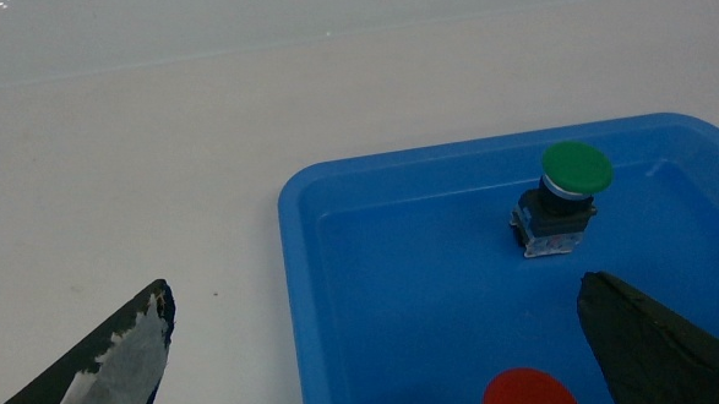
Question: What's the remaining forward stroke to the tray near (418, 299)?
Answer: 15.1 cm

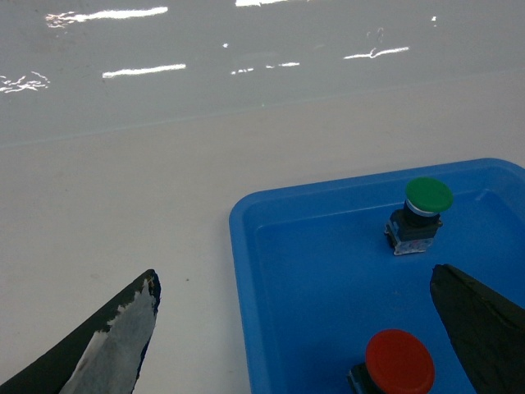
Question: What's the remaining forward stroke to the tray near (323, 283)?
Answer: 15.1 cm

